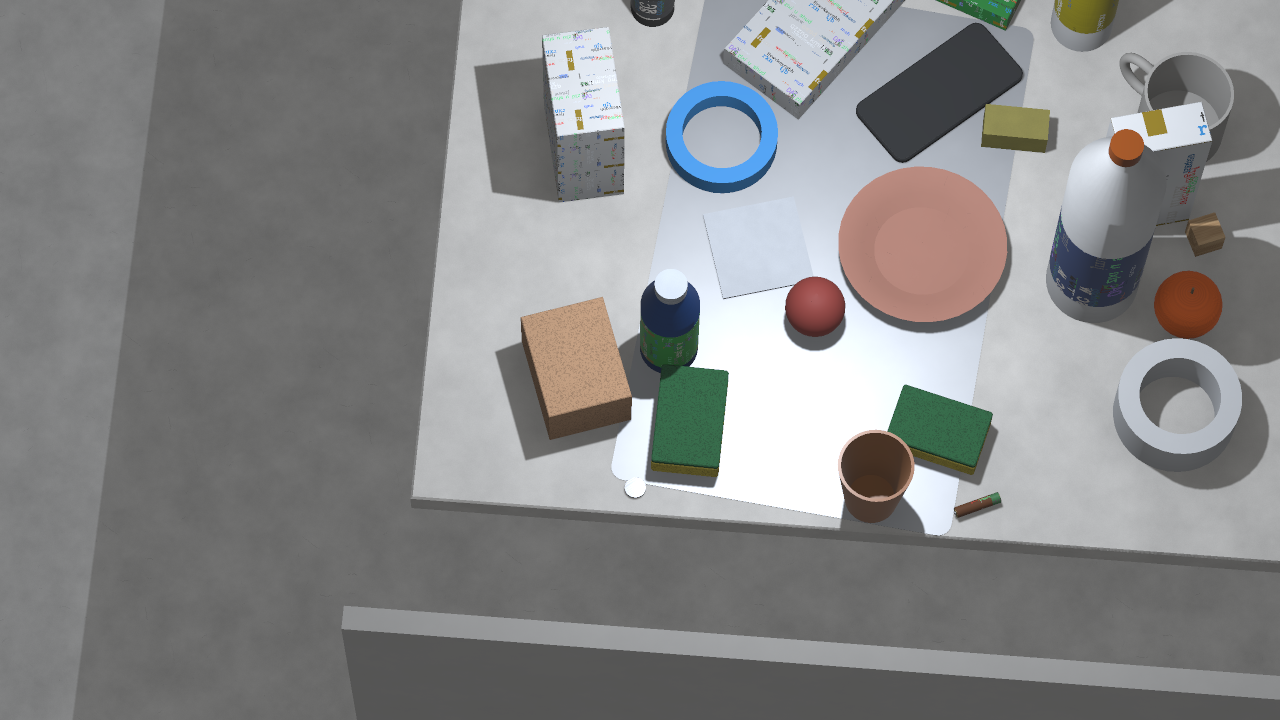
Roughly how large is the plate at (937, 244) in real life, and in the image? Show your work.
Physical size ≈ 15.9 cm
Endpoints: (838, 244), (1006, 244)
Size in the image = 1006 − 838 = 168 px
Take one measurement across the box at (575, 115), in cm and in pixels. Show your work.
Physical size ≈ 7.0 cm
Endpoints: (546, 120), (621, 108)
Size in the image = √((621 − 546)² + (120 − 108)²) = 76 px
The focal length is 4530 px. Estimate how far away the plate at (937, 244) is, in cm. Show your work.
Depth = focal length × physical size / size in the image = 4530 × 15.9 / 168 = 428.7 cm
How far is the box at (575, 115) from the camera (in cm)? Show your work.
Depth = focal length × physical size / size in the image = 4530 × 7.0 / 76 = 417.2 cm
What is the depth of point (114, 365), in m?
5.159
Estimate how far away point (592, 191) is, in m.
4.315
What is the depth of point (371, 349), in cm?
516.8
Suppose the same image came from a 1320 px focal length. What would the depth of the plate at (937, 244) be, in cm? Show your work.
Depth = focal length × physical size / size in the image = 1320 × 15.9 / 168 = 124.9 cm
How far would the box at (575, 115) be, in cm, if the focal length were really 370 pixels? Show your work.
Depth = focal length × physical size / size in the image = 370 × 7.0 / 76 = 34.1 cm
